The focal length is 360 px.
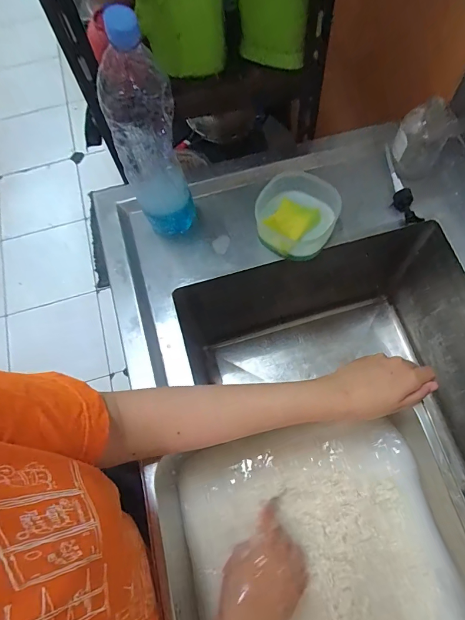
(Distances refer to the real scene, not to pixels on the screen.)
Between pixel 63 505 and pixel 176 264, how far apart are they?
0.48 meters

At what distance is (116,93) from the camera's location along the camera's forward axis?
47.2cm

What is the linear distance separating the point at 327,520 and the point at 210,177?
599 millimetres

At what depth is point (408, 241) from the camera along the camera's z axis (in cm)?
68.3

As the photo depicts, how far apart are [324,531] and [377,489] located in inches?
3.26

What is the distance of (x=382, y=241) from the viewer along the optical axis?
2.182 feet

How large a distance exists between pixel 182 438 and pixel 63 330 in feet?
4.88

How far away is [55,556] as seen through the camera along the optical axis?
0.682 feet

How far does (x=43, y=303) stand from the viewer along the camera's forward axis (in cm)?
160.9

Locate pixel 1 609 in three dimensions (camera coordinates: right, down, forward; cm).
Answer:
(-12.0, 15.8, 18.0)

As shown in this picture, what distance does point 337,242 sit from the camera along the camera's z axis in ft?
2.10

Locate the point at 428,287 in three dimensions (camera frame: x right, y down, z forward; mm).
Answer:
(449, -46, 790)

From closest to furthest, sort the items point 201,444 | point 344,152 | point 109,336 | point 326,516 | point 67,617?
point 67,617, point 201,444, point 326,516, point 344,152, point 109,336

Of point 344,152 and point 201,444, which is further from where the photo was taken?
point 344,152

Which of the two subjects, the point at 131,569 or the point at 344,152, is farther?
the point at 344,152

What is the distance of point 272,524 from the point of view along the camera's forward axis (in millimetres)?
378

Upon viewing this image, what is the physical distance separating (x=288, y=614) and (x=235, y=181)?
0.66 metres

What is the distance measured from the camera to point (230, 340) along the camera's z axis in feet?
2.87

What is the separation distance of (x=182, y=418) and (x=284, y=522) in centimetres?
19.5

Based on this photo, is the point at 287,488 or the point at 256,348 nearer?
the point at 287,488

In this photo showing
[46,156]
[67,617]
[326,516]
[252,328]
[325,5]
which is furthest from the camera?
[46,156]

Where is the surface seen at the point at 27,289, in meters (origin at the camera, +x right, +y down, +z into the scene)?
(-0.906, -0.069, 1.728)

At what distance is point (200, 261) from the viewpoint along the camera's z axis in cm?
65.8
